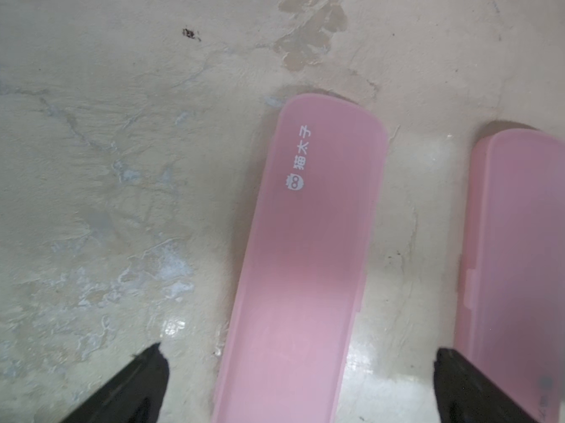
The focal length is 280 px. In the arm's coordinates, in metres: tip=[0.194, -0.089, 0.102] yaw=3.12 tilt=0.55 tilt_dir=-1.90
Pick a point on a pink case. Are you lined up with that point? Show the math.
Pink case: pixel (300, 286)
Where the gripper would land: (284, 301)
Error right in the picture ≈ 0.010 m
Error up in the picture ≈ 0.007 m
Picture right, in the arm's axes = (cos(yaw), sin(yaw)) = (cos(3.12), sin(3.12)) = (-1.000, 0.022)
Picture up, in the arm's axes = (-sin(yaw), cos(yaw)) = (-0.022, -1.000)
Move = error right × picture right + error up × picture up = 0.010 × (-1.000, 0.022) + 0.007 × (-0.022, -1.000) = (-0.010, -0.007) m
New position = tip + move = (0.194, -0.089) + (-0.010, -0.007) = (0.184, -0.096) m
Distance to move = √((-0.010)² + (-0.007)²) = 0.012 m
Lined up (within 0.02 m)? 0.012 < 0.02, so yes
